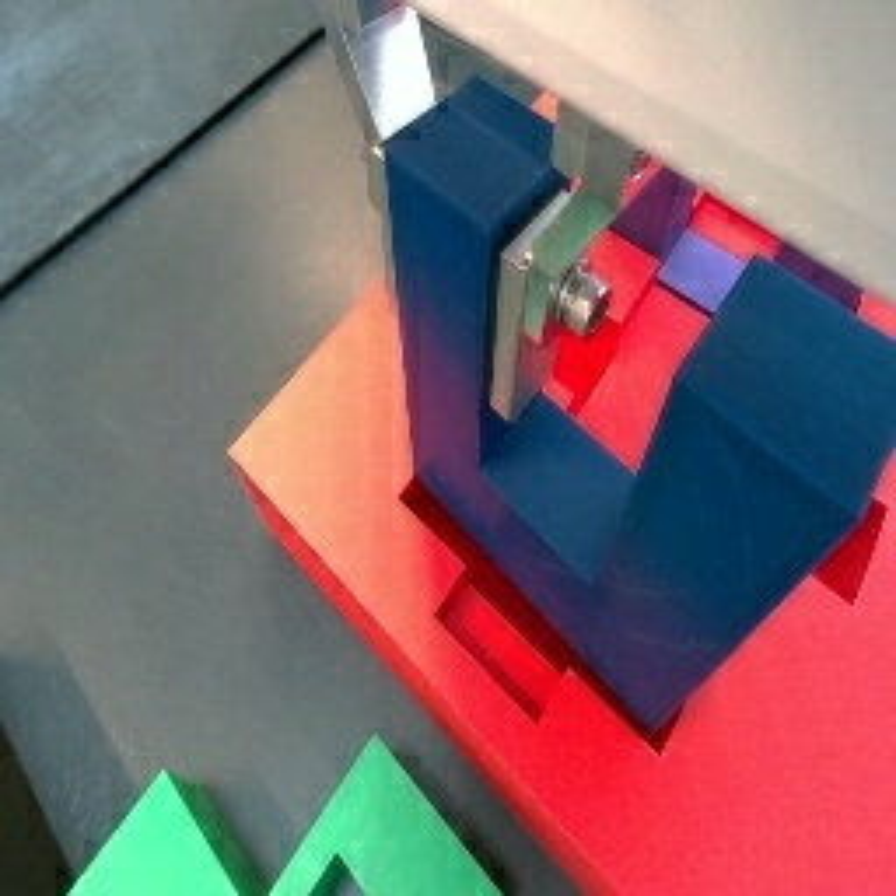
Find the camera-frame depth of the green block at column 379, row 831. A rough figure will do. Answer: roughly 7 inches
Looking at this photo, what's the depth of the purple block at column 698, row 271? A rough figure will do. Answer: roughly 10 inches
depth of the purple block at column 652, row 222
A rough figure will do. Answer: roughly 9 inches
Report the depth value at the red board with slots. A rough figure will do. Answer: roughly 6 inches
